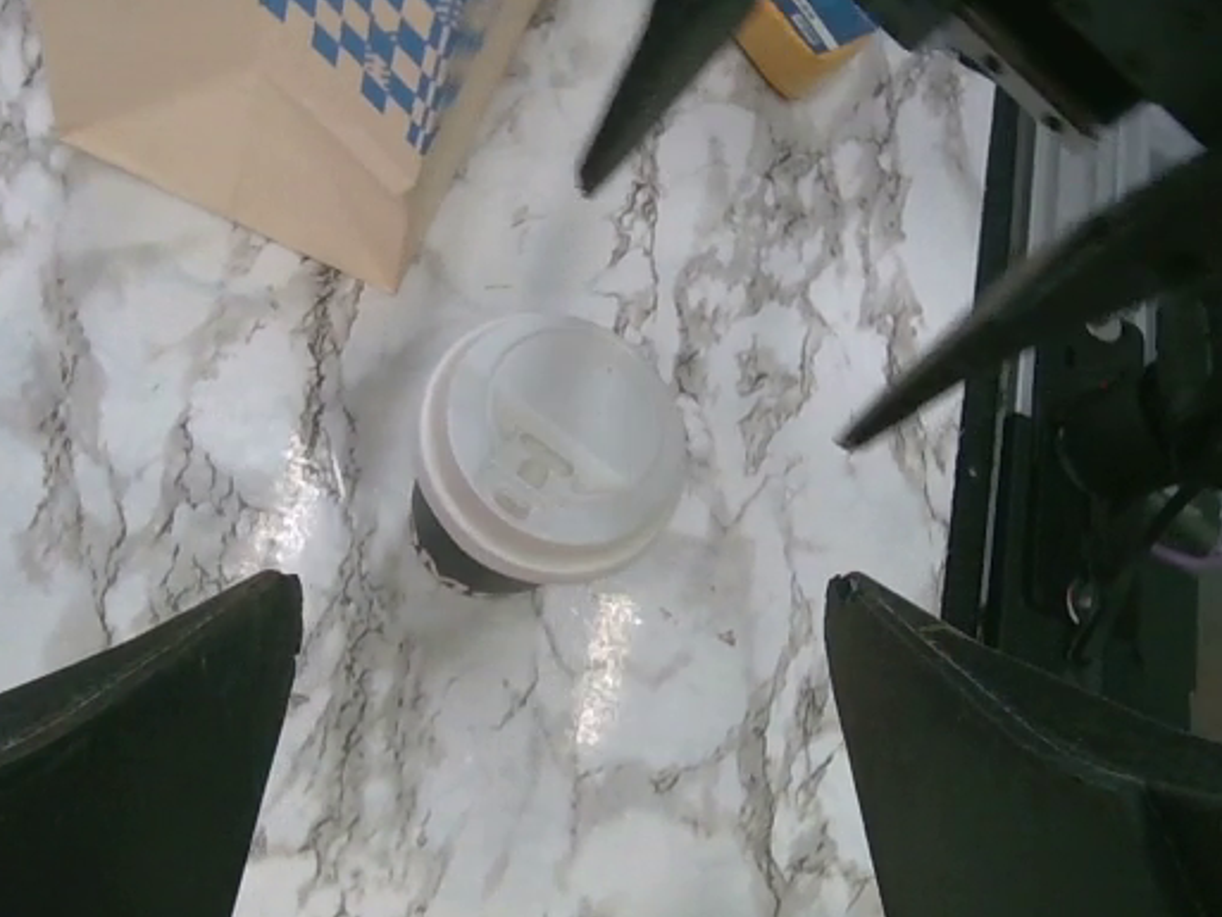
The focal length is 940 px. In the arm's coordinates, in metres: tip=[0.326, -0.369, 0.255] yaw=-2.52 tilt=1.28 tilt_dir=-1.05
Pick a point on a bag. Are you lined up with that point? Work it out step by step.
Bag: at (289, 63)
Where the gripper would land if lowered vertically: (390, 749)
Gap right in the picture ≈ -0.066 m
Gap up in the picture ≈ 0.226 m
Picture right, in the arm's axes = (cos(yaw), sin(yaw)) = (cos(-2.52), sin(-2.52)) = (-0.813, -0.582)
Picture up, in the arm's axes = (-sin(yaw), cos(yaw)) = (0.582, -0.813)
Move = gap right · picture right + gap up · picture up = -0.066 · (-0.813, -0.582) + 0.226 · (0.582, -0.813) = (0.185, -0.145) m
Target = tip + move = (0.326, -0.369) + (0.185, -0.145) = (0.511, -0.514) m
Length of the move = √(0.185² + (-0.145)²) = 0.235 m
Lined up (within 0.02 m)? 0.235 ≥ 0.02, so no
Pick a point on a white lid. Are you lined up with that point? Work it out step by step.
White lid: at (549, 427)
Where the gripper would land if lowered vertically: (390, 749)
Gap right in the picture ≈ 0.028 m
Gap up in the picture ≈ 0.086 m
Picture right, in the arm's axes = (cos(yaw), sin(yaw)) = (cos(-2.52), sin(-2.52)) = (-0.813, -0.582)
Picture up, in the arm's axes = (-sin(yaw), cos(yaw)) = (0.582, -0.813)
Move = gap right · picture right + gap up · picture up = 0.028 · (-0.813, -0.582) + 0.086 · (0.582, -0.813) = (0.027, -0.086) m
Target = tip + move = (0.326, -0.369) + (0.027, -0.086) = (0.353, -0.455) m
Length of the move = √(0.027² + (-0.086)²) = 0.090 m
Lined up (within 0.02 m)? 0.090 ≥ 0.02, so no
